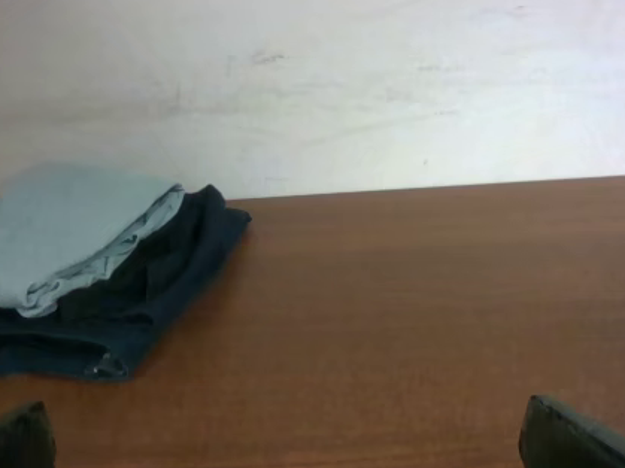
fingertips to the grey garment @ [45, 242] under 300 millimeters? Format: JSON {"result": false}
